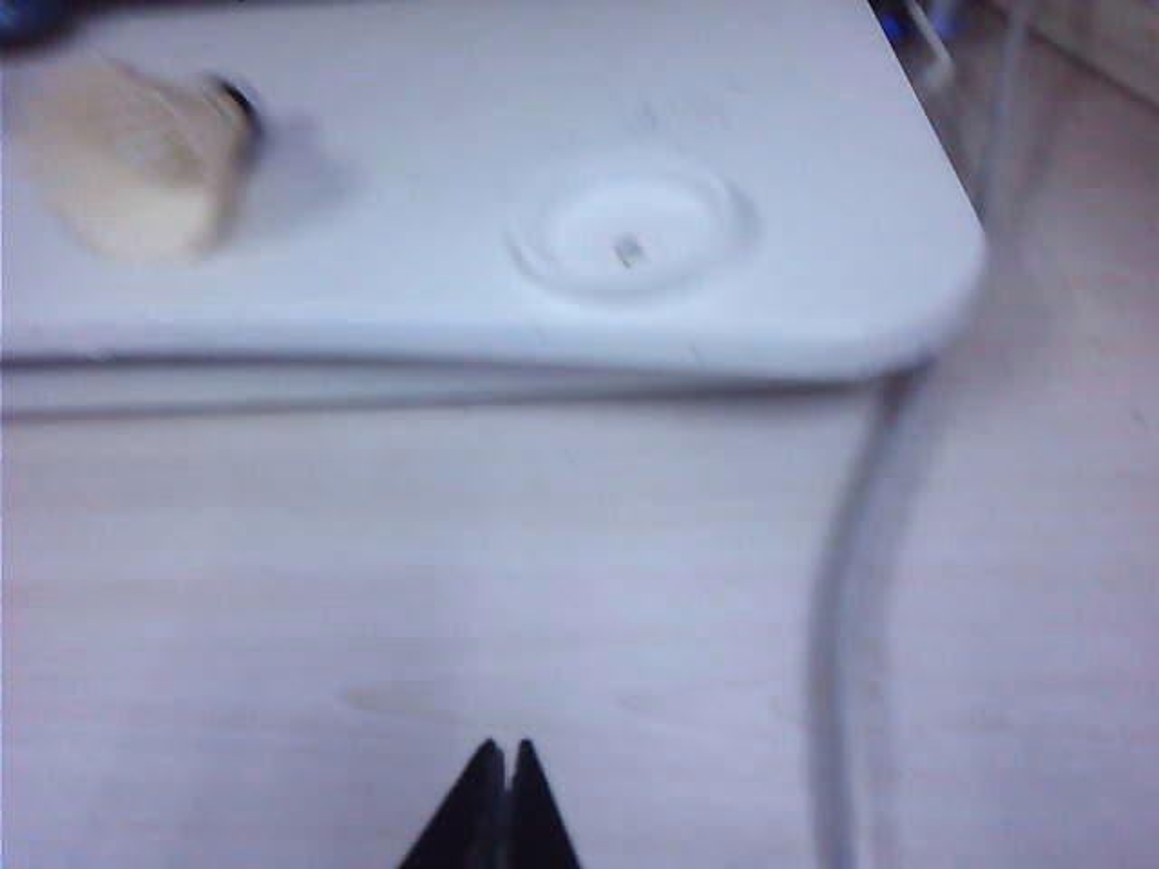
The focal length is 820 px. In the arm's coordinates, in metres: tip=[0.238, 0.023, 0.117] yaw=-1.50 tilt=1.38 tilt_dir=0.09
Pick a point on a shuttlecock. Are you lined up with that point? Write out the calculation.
Shuttlecock: at (133, 163)
Going straight down, the gripper lands: below the picture
Error right in the picture ≈ -0.155 m
Error up in the picture ≈ 0.224 m
Picture right, in the arm's axes = (cos(yaw), sin(yaw)) = (cos(-1.50), sin(-1.50)) = (0.071, -0.997)
Picture up, in the arm's axes = (-sin(yaw), cos(yaw)) = (0.997, 0.071)
Move = error right × picture right + error up × picture up = -0.155 × (0.071, -0.997) + 0.224 × (0.997, 0.071) = (0.212, 0.170) m
Goal = tip + move = (0.238, 0.023) + (0.212, 0.170) = (0.450, 0.193) m
Length of the move = √(0.212² + 0.170²) = 0.272 m
Lined up (within 0.02 m)? 0.272 ≥ 0.02, so no
